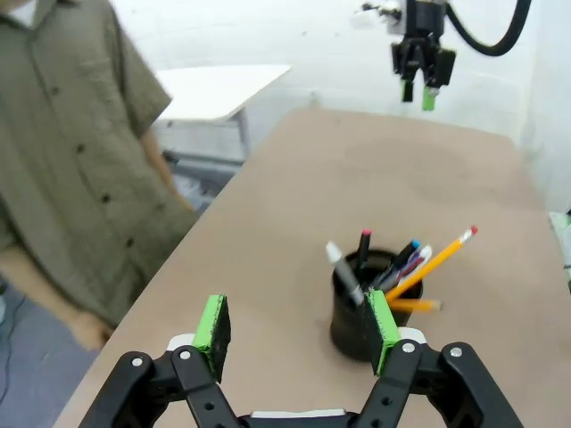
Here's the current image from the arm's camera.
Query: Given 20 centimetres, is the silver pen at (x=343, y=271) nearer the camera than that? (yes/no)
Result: no
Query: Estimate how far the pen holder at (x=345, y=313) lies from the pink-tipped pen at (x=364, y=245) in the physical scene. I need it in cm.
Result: about 6.7 centimetres
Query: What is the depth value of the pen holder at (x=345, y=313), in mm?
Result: about 264 millimetres
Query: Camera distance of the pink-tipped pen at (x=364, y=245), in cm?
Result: about 29.5 centimetres
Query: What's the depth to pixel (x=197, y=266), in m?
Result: about 0.433 metres
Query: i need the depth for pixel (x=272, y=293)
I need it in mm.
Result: about 390 millimetres
